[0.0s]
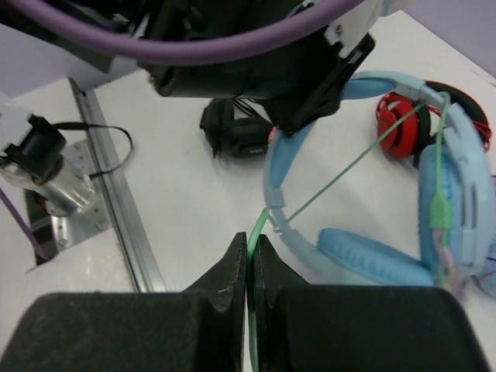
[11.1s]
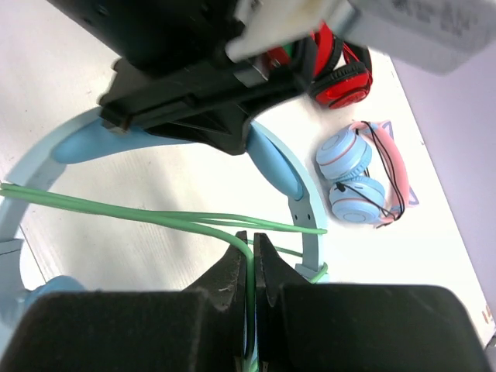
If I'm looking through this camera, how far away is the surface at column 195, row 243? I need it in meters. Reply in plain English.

The depth at the surface at column 195, row 243 is 0.378m.

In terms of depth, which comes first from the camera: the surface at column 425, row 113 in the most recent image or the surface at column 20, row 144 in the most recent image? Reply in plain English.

Between the surface at column 425, row 113 in the most recent image and the surface at column 20, row 144 in the most recent image, the one closer to the camera is the surface at column 20, row 144 in the most recent image.

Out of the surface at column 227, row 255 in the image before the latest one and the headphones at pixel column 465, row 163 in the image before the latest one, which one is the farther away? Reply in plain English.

Comparing the surface at column 227, row 255 in the image before the latest one with the headphones at pixel column 465, row 163 in the image before the latest one, the object at greater depth is the headphones at pixel column 465, row 163 in the image before the latest one.

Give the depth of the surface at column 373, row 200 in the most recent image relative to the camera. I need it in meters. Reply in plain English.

The surface at column 373, row 200 in the most recent image appears at a camera distance of 0.431m.

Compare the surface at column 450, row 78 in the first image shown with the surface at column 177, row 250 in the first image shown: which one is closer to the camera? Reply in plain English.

Looking at the surface at column 450, row 78 in the first image shown and the surface at column 177, row 250 in the first image shown, the camera sits closer to the surface at column 177, row 250 in the first image shown.

